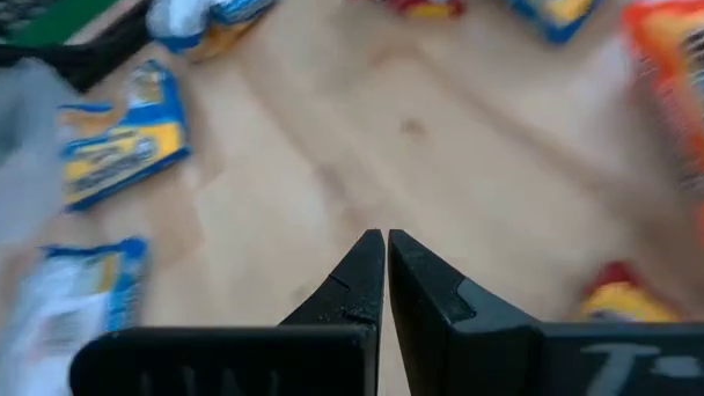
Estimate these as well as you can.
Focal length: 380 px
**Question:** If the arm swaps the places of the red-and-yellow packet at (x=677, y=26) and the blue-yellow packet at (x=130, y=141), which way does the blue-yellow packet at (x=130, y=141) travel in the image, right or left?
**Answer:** right

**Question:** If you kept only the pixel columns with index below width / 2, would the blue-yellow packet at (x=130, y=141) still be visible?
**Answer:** yes

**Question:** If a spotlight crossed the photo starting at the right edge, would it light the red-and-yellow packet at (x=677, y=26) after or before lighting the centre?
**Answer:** before

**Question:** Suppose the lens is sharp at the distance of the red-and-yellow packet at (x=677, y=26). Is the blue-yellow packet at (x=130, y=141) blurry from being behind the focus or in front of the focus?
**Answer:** behind the focus

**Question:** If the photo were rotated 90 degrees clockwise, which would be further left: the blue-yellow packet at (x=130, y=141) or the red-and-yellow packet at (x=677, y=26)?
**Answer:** the blue-yellow packet

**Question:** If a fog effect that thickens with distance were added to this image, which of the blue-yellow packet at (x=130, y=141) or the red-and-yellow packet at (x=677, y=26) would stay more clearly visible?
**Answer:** the red-and-yellow packet

